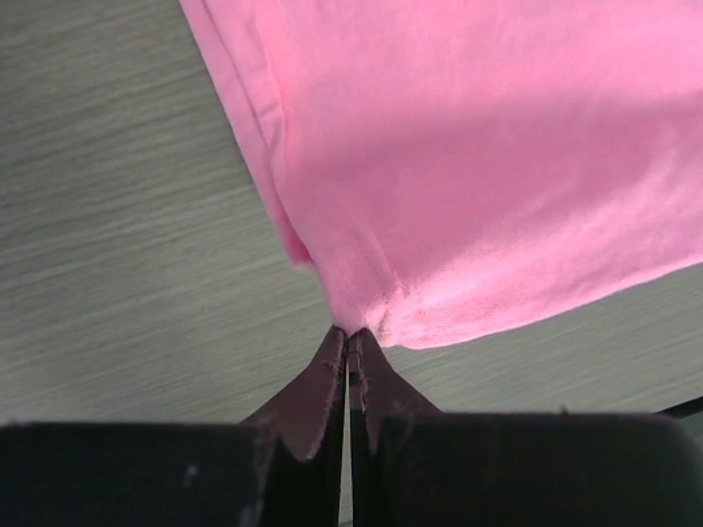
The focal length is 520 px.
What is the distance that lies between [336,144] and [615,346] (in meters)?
0.228

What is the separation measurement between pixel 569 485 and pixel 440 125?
185mm

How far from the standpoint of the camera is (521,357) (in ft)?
0.993

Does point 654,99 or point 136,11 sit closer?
point 136,11

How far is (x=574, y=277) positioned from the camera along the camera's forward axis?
0.810 ft

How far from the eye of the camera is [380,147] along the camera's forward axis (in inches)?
7.95

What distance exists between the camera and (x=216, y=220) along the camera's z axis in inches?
8.28

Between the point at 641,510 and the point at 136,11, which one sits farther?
the point at 136,11

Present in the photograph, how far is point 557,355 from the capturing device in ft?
1.014

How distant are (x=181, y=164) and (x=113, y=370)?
10.9 centimetres

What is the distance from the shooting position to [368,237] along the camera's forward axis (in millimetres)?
204

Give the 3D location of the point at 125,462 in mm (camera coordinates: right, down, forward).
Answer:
(-14, 12, 32)

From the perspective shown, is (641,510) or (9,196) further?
(9,196)

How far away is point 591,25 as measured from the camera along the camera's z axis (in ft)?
0.633

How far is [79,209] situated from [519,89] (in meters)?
0.173

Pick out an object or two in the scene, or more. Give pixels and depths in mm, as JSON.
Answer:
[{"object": "table", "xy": [68, 214], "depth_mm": 196}, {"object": "pink t-shirt", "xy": [534, 149], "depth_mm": 213}]

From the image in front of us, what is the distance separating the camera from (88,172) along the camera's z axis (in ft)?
0.618

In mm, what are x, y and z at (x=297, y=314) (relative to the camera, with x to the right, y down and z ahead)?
(-25, 24, 247)
